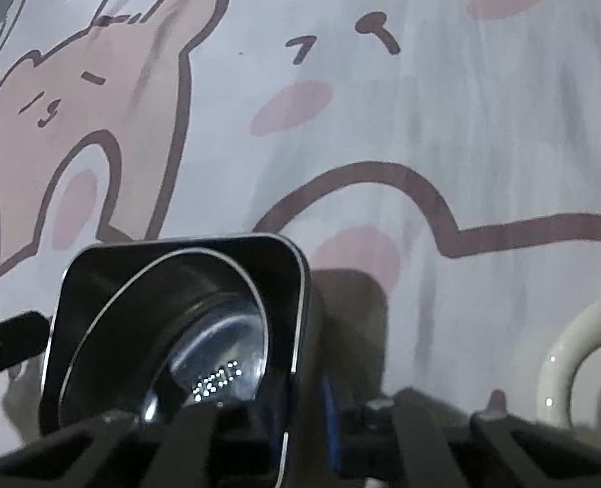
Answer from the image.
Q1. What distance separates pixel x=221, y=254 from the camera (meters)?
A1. Looks like 0.186 m.

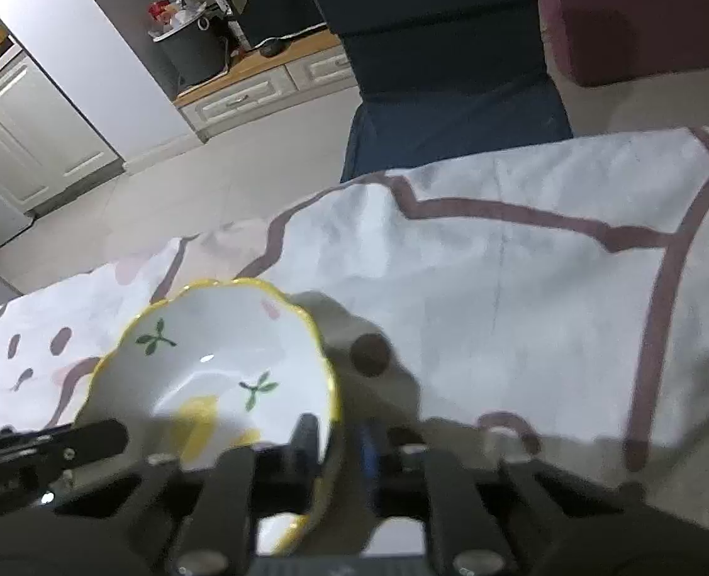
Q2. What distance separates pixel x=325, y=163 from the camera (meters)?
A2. Looks like 1.545 m.

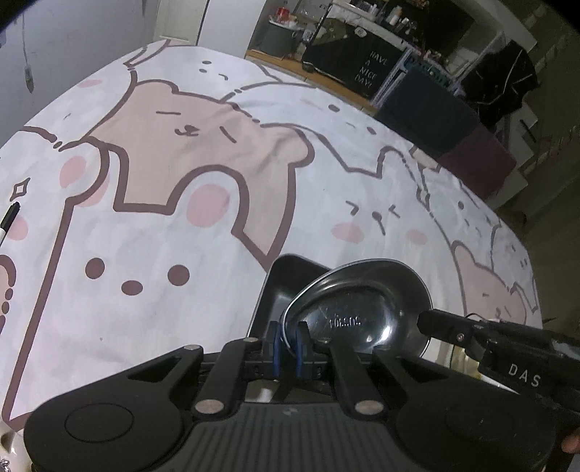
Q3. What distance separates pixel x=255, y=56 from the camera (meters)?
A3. Looks like 1.601 m.

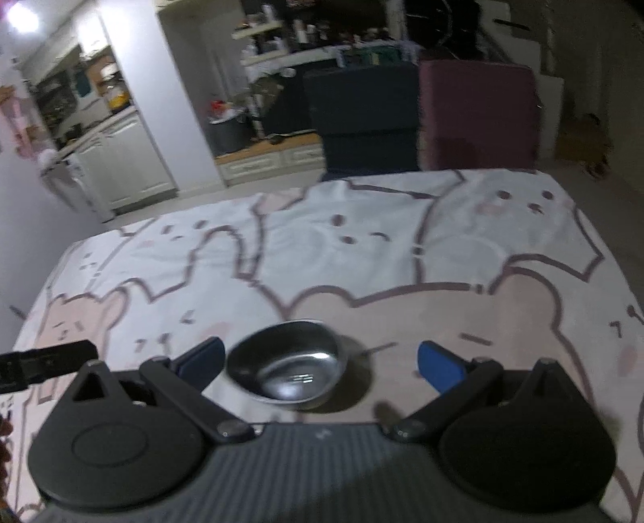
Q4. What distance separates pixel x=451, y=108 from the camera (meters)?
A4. Looks like 1.434 m.

